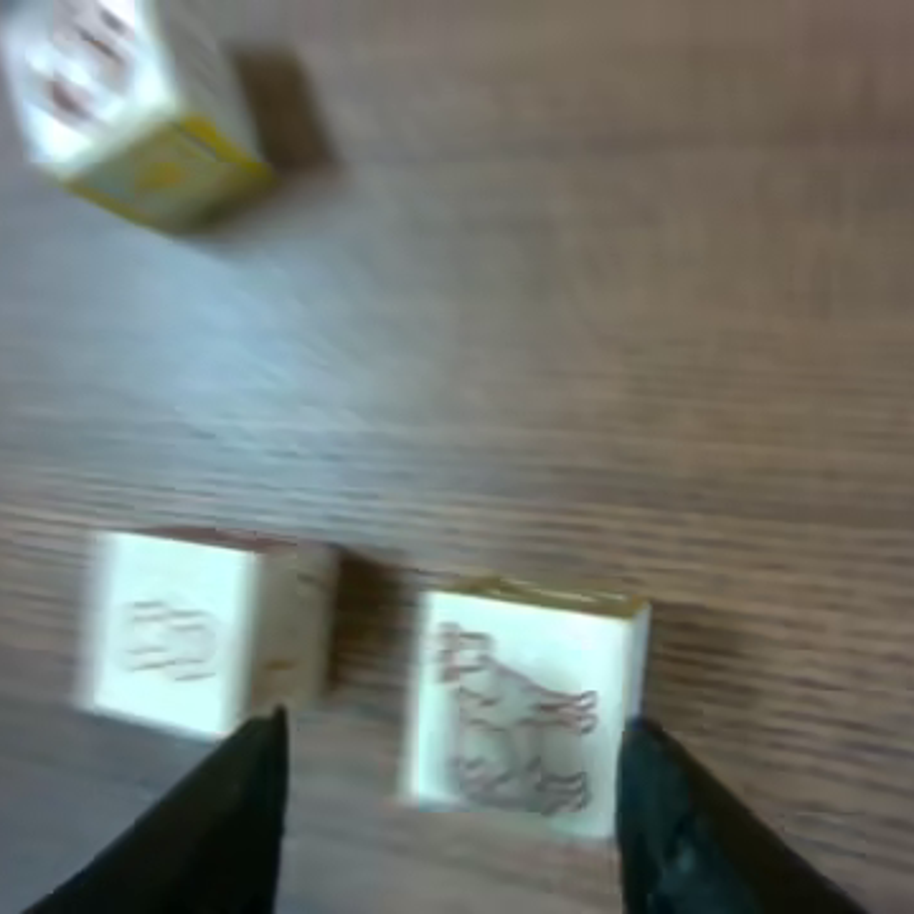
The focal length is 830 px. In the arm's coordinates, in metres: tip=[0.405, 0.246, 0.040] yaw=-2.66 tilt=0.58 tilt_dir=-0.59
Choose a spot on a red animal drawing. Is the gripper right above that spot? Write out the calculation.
Red animal drawing: at (519, 724)
Spot straight below the gripper: (494, 717)
Error right in the image ≈ 0.003 m
Error up in the image ≈ -0.001 m
Image right, in the arm's axes = (cos(yaw), sin(yaw)) = (cos(-2.66), sin(-2.66)) = (-0.886, -0.463)
Image up, in the arm's axes = (-sin(yaw), cos(yaw)) = (0.463, -0.886)
Move = error right × image right + error up × image up = 0.003 × (-0.886, -0.463) + (-0.001) × (0.463, -0.886) = (-0.003, -0.001) m
Goal = tip + move = (0.405, 0.246) + (-0.003, -0.001) = (0.402, 0.245) m
Length of the move = √((-0.003)² + (-0.001)²) = 0.003 m
Lined up (within 0.02 m)? 0.003 < 0.02, so yes
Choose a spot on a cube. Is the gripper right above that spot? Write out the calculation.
Cube: at (529, 651)
Spot straight below the gripper: (494, 717)
Error right in the image ≈ 0.005 m
Error up in the image ≈ 0.010 m
Image right, in the arm's axes = (cos(yaw), sin(yaw)) = (cos(-2.66), sin(-2.66)) = (-0.886, -0.463)
Image up, in the arm's axes = (-sin(yaw), cos(yaw)) = (0.463, -0.886)
Move = error right × image right + error up × image up = 0.005 × (-0.886, -0.463) + 0.010 × (0.463, -0.886) = (0.000, -0.011) m
Goal = tip + move = (0.405, 0.246) + (0.000, -0.011) = (0.405, 0.235) m
Length of the move = √(0.000² + (-0.011)²) = 0.011 m
Lined up (within 0.02 m)? 0.011 < 0.02, so yes
